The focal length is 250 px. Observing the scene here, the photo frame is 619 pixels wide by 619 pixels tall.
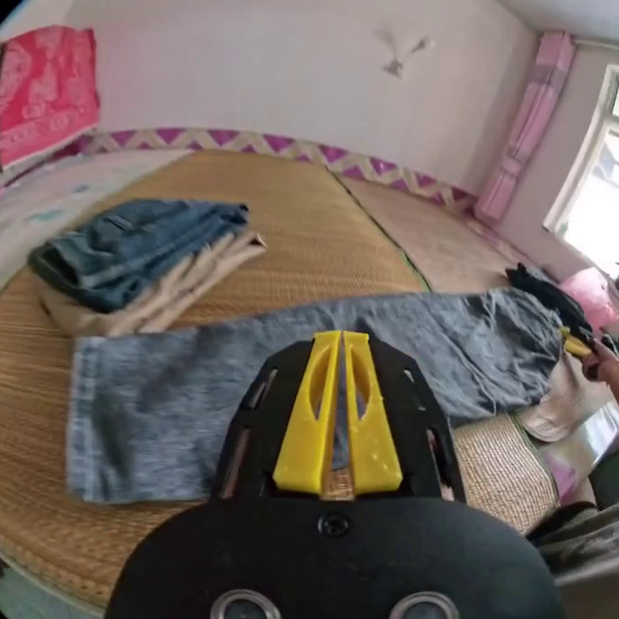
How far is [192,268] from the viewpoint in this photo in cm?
41.6

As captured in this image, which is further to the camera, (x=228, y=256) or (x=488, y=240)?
(x=488, y=240)

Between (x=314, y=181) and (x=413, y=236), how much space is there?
0.658 meters

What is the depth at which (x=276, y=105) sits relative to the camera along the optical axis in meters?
1.575

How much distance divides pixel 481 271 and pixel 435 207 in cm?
110.3

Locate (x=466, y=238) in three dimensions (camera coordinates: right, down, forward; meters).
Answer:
(0.895, -0.430, 1.265)

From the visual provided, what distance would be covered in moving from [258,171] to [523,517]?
159.9cm

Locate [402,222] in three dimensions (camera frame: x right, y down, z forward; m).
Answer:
(0.418, -0.410, 1.091)

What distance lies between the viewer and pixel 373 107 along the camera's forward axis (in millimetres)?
1610

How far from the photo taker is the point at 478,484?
22.5 centimetres

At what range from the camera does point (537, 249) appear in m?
1.505

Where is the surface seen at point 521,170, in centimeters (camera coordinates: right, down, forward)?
(182.4, -130.7, 156.7)

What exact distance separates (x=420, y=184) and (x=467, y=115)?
824mm

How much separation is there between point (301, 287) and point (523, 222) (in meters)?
2.277

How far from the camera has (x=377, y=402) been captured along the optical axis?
80 mm

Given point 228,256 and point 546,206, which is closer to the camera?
point 228,256

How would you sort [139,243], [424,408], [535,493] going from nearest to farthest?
[424,408] < [535,493] < [139,243]

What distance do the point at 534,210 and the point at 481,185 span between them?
0.654 meters

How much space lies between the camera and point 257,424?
76mm

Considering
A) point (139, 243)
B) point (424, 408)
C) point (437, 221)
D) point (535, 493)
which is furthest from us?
point (437, 221)

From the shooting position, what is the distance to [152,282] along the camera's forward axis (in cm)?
35.5

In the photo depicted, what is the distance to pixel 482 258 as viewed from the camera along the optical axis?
104.7cm

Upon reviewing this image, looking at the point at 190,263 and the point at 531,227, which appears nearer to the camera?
the point at 190,263
